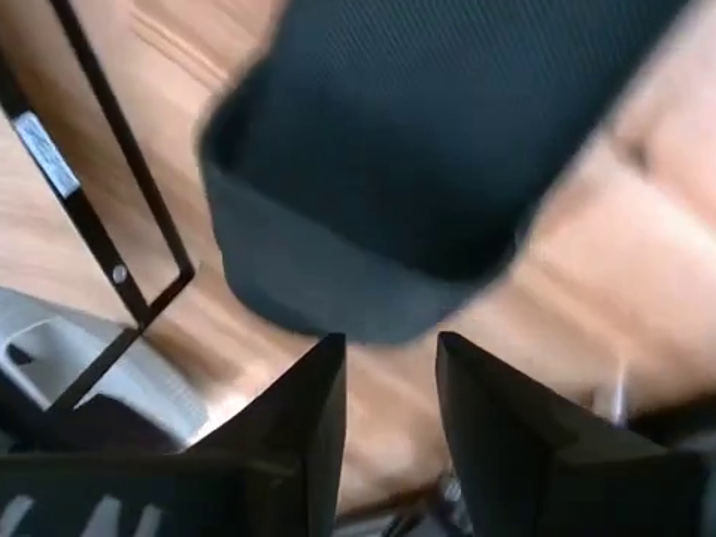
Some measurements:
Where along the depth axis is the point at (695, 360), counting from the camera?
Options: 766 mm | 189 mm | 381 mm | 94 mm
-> 189 mm
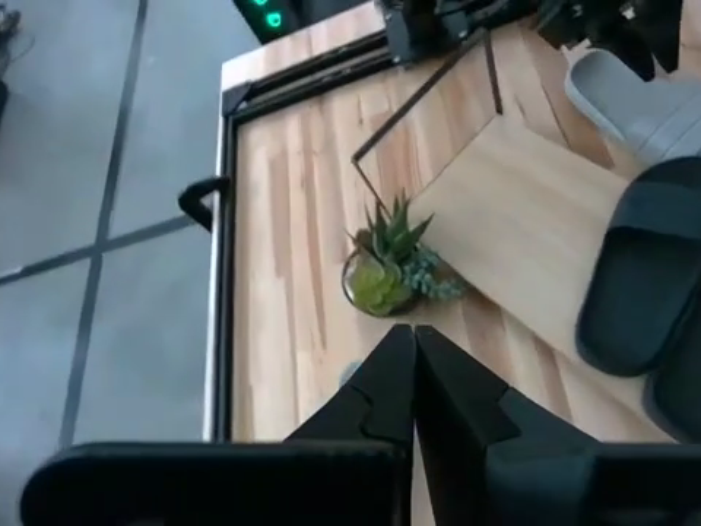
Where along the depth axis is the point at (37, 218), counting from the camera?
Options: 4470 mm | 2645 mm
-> 2645 mm
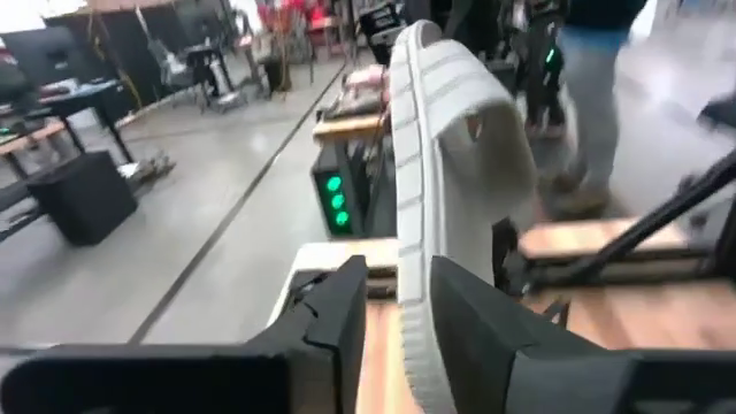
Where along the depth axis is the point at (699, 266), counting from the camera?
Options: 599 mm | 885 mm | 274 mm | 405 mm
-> 599 mm
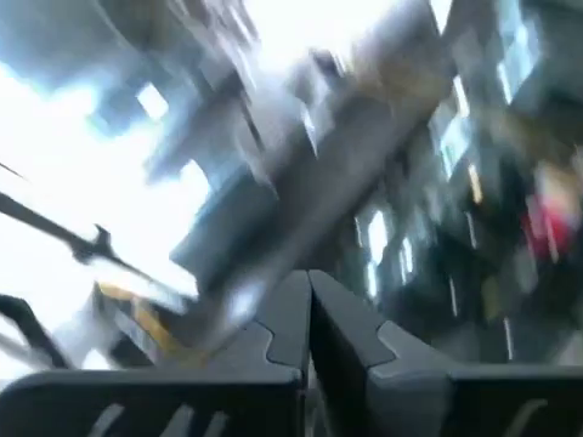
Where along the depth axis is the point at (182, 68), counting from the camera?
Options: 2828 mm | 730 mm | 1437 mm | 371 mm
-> 2828 mm
